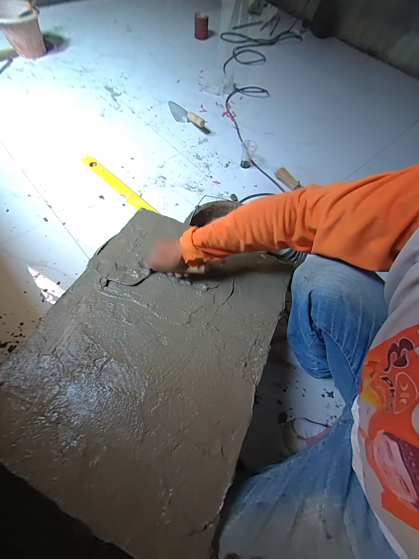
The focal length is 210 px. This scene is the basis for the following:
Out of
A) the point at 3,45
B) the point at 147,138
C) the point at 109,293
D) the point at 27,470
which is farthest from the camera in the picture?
the point at 3,45

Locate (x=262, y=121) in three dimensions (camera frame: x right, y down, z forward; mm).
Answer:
(300, -904, 1172)

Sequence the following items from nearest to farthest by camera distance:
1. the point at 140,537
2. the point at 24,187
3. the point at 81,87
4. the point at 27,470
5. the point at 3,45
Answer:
the point at 140,537 < the point at 27,470 < the point at 24,187 < the point at 81,87 < the point at 3,45

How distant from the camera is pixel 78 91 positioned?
1.20 metres

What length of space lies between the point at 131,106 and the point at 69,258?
1.00m

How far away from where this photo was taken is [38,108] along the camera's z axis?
3.706ft

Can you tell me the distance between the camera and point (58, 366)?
0.42 m

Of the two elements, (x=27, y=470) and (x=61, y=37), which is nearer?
(x=27, y=470)

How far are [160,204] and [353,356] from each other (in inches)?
32.16

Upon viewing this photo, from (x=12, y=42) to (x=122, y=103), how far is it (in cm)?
85.7

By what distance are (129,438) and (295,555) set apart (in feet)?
0.97

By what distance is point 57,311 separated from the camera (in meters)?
0.47

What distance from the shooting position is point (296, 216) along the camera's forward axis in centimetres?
34.1

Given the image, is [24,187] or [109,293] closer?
[109,293]

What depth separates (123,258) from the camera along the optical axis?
0.54m

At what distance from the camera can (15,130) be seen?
1.02m

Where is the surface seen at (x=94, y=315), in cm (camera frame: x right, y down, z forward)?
(-26.4, 8.1, 46.9)

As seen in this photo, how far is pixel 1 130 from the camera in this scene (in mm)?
1018

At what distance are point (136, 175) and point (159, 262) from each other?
689mm

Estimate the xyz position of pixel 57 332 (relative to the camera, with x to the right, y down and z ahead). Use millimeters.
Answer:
(-332, 116, 448)

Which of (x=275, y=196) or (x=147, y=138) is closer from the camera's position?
(x=275, y=196)

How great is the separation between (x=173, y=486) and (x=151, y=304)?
1.066 ft

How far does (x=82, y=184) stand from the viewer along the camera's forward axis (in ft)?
2.91
